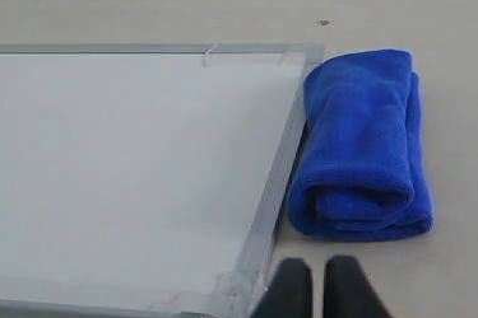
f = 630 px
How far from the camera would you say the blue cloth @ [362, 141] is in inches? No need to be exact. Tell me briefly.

Depth: 14 in.

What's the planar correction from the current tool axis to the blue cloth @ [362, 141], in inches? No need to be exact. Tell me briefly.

Go 1 in to the right and 2 in down.

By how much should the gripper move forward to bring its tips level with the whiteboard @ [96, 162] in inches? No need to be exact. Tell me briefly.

Something like 11 in.

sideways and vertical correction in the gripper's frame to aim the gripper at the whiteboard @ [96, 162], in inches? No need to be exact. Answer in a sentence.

The gripper should go 6 in to the left and 4 in down.

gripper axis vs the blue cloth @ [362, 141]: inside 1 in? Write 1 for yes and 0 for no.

0

